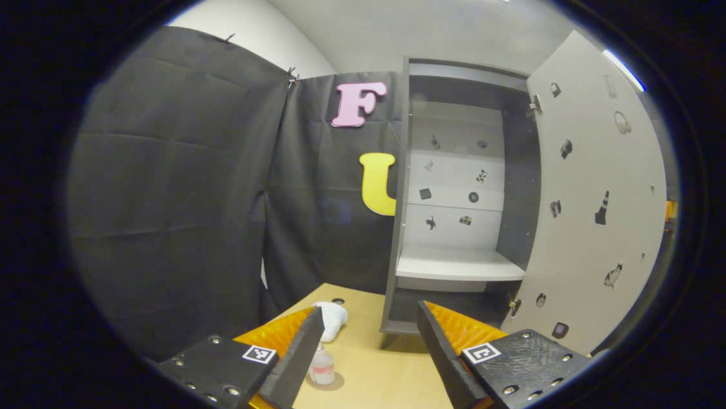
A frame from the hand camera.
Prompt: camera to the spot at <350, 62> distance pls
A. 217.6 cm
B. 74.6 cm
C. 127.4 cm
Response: A.

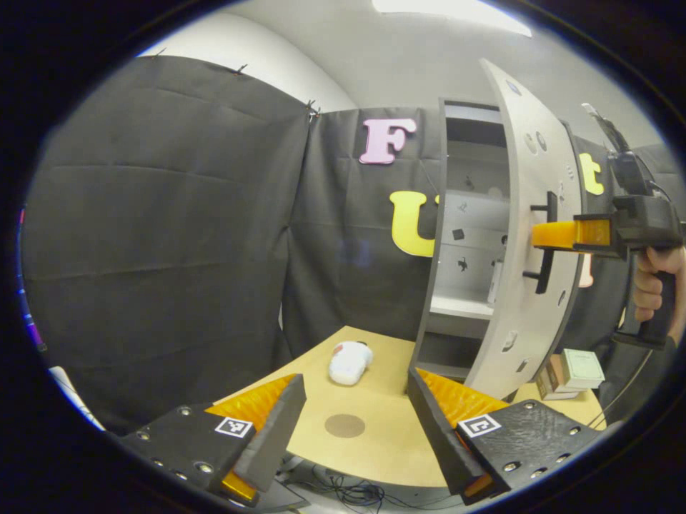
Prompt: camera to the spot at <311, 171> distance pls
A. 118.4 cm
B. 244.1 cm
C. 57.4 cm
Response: A.

